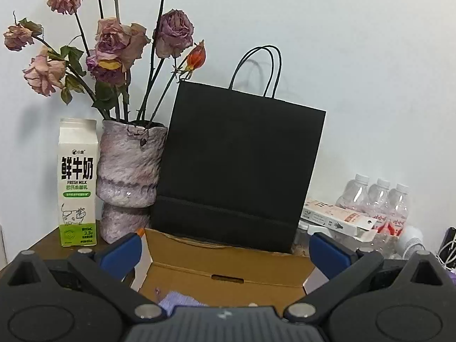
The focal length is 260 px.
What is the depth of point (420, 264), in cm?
7.5
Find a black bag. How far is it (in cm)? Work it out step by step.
Position in the image: (239, 155)
Edges: (168, 132), (313, 165)
Size in the image = √((313 − 168)² + (165 − 132)²) = 149 px
True size ≈ 24.8 cm
Depth = focal length × true size ÷ size in the image = 260 × 24.8 ÷ 149 = 43.3 cm
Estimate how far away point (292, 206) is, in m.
0.44
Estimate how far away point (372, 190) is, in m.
0.54
